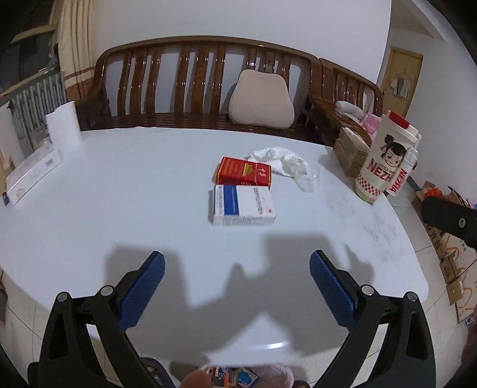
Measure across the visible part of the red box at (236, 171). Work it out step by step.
True size ≈ 9.2 cm
Edges: (216, 170), (271, 173)
Apparent size = sqrt((271 - 216)^2 + (173 - 170)^2) = 55 px
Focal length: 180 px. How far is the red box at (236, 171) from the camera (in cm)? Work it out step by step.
Distance = focal length * true size / apparent size = 180 * 9.2 / 55 = 30.1 cm
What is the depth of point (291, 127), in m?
1.167
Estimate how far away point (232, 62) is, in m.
1.017
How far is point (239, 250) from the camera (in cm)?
22.2
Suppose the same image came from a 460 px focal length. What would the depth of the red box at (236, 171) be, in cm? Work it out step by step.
Distance = focal length * true size / apparent size = 460 * 9.2 / 55 = 76.9 cm
